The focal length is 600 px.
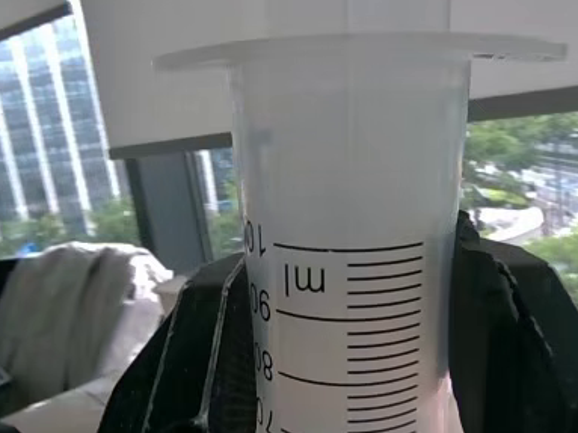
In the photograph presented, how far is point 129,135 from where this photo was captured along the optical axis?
0.94 metres

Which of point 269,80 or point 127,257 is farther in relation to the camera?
point 127,257

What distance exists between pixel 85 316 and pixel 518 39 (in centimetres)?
102.5

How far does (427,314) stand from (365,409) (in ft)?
0.06

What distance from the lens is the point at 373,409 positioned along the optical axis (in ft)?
0.29

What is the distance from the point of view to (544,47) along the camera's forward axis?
0.266ft

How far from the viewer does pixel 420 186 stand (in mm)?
81

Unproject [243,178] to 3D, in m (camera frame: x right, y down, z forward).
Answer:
(-0.007, -0.005, 0.088)

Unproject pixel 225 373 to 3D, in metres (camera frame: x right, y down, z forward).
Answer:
(-0.008, 0.019, 0.071)

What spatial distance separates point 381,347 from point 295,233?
21mm

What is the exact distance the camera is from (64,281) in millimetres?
1047

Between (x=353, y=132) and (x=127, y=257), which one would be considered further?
(x=127, y=257)

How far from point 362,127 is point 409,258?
0.02 metres

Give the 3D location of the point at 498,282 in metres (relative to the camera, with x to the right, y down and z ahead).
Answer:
(0.027, 0.009, 0.077)

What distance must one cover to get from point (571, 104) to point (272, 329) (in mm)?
488

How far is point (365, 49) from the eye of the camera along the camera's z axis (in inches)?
3.03

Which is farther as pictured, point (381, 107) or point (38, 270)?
point (38, 270)

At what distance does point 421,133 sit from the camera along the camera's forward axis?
8.0cm

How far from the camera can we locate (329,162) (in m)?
0.08

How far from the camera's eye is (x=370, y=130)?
79 millimetres

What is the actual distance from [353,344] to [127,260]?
0.97 meters
